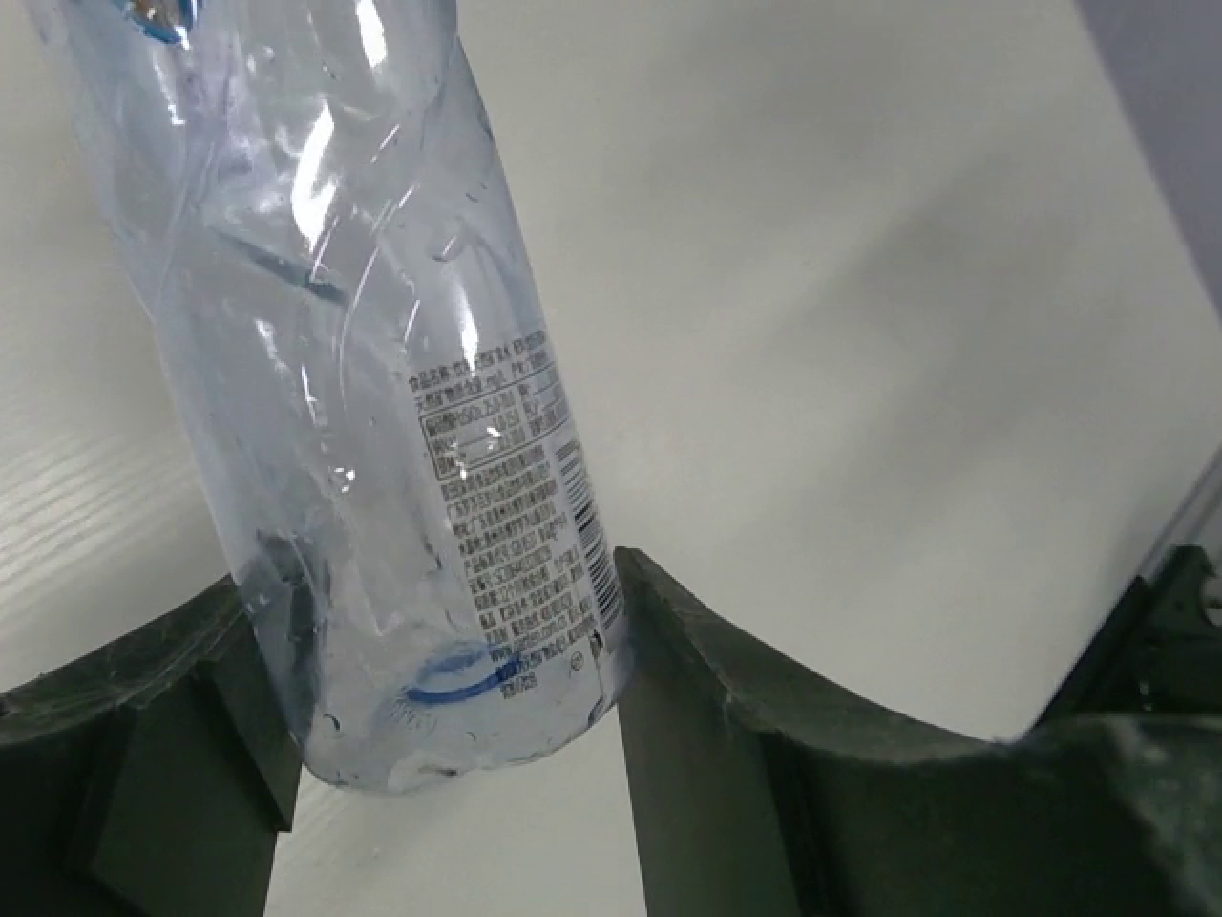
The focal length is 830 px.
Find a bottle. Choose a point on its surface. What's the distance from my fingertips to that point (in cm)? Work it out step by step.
Where the fingertips would meet: pixel (466, 560), depth: about 14.9 cm
Bottle: pixel (287, 134), depth: about 8.9 cm
Forward = object depth - fingertip depth = 8.9 - 14.9 = -6.0 cm
Right of the fingertips: about -1.7 cm
Down from the fingertips: about -5.3 cm
Distance = sqrt(forward^2 + right^2 + down^2) = sqrt((-6.0)^2 + (-1.7)^2 + (-5.3)^2) = 8.2 cm
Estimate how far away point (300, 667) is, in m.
0.102
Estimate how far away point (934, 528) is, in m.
0.414
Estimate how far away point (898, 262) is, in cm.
42.5
